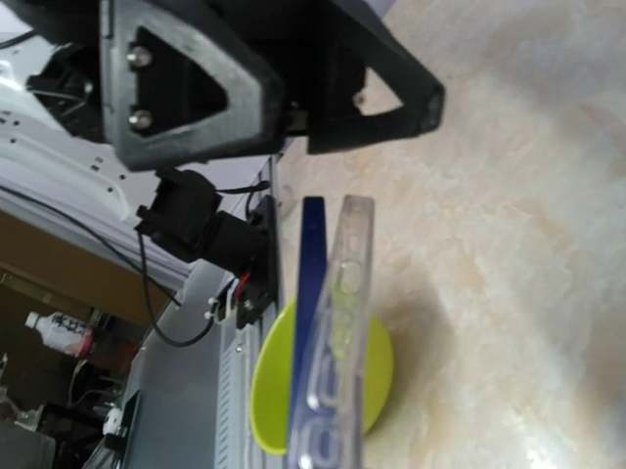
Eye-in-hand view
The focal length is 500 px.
**Question:** Which has more distance from the camera: the surface at (152, 448) or the surface at (185, 181)?
**Answer:** the surface at (152, 448)

**Question:** What margin of depth does the surface at (155, 207) have over the surface at (257, 113)?
**Answer:** approx. 390mm

**Question:** What depth would a depth sensor at the camera report for the surface at (92, 417)?
**Answer:** approx. 3444mm

**Question:** Could you figure out which of the surface at (424, 74) and the surface at (475, 207) is farther away?
**Answer:** the surface at (475, 207)

